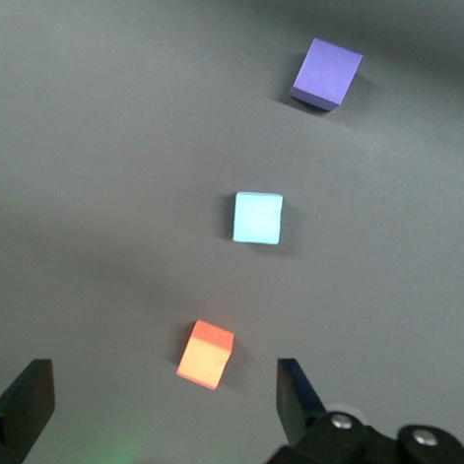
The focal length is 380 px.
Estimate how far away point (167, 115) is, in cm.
55.4
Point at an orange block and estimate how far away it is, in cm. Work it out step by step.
Location: (205, 355)
Edges: (194, 383), (217, 327)
Size in pixels = sqrt((217 - 194)^2 + (383 - 327)^2) = 61 px
True size: about 8.8 cm
Depth = focal length * true size / size in pixels = 380 * 8.8 / 61 = 54.8 cm
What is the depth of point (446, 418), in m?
0.552
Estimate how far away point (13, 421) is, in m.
0.117
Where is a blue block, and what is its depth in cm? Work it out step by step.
Location: (257, 216)
Edges: (256, 244), (259, 192)
Size in pixels = sqrt((259 - 256)^2 + (244 - 192)^2) = 52 px
True size: about 6.9 cm
Depth = focal length * true size / size in pixels = 380 * 6.9 / 52 = 50.4 cm
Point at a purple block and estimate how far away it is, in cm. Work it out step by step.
Location: (324, 74)
Edges: (301, 64), (350, 86)
Size in pixels = sqrt((350 - 301)^2 + (86 - 64)^2) = 54 px
True size: about 6.4 cm
Depth = focal length * true size / size in pixels = 380 * 6.4 / 54 = 45.0 cm
